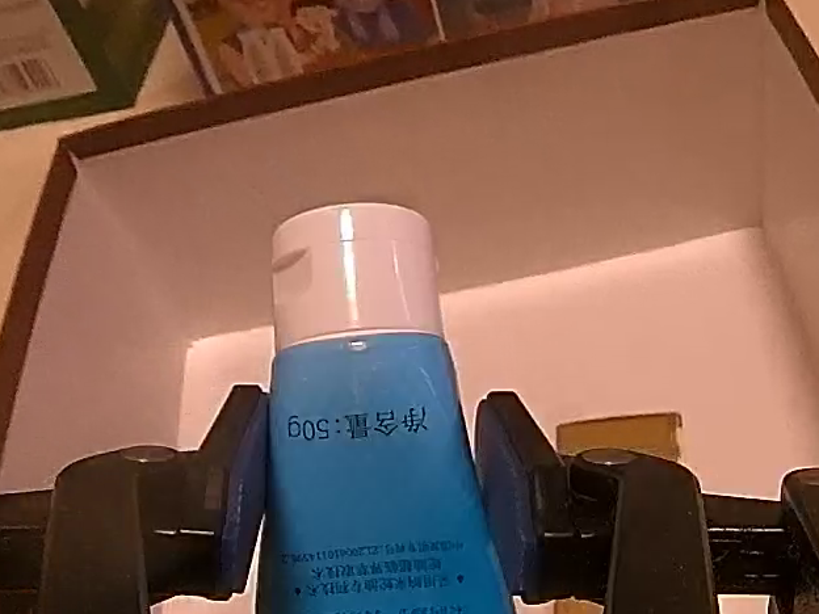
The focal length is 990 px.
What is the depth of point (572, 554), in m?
0.098
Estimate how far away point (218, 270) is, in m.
0.376
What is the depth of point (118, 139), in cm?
33.1
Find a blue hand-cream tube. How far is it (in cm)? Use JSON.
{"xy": [379, 576], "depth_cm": 11.7}
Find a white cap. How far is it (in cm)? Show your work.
Position in the image: (351, 268)
Edge pixels: (272, 282), (436, 264)
Span in the image = sqrt((436 - 272)**2 + (282 - 264)**2) = 165 px
True span ~ 2.5 cm
Depth = focal length * true span / span in the image = 990 * 2.5 / 165 = 15.0 cm
